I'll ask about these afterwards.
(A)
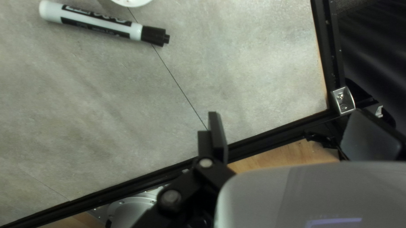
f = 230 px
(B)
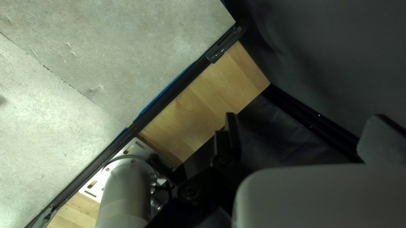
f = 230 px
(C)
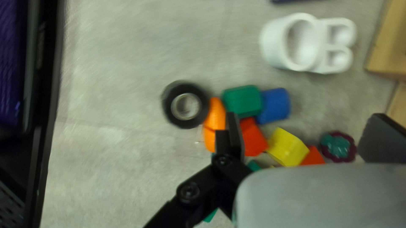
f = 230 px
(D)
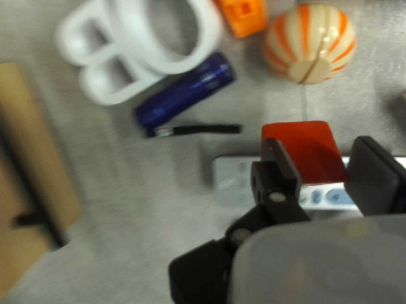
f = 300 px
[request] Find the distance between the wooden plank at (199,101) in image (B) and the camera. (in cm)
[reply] About 49.1 centimetres.
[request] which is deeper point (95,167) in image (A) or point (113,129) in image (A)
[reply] Point (95,167) in image (A).
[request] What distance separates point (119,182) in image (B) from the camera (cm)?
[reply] About 43.9 centimetres.
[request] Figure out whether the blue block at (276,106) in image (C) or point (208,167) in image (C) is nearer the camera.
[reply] Point (208,167) in image (C).
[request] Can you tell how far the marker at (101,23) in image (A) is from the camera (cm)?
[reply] About 21.6 centimetres.
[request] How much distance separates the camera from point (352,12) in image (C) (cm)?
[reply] About 32.2 centimetres.
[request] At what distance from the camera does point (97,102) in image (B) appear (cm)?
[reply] About 44.1 centimetres.
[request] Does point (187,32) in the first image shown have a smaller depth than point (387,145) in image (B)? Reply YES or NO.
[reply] NO.
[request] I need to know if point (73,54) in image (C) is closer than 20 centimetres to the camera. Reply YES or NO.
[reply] NO.
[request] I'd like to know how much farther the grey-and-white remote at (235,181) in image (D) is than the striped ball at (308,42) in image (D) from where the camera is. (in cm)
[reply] About 7.0 centimetres.
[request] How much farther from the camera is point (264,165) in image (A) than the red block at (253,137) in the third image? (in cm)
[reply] 8.4 centimetres.
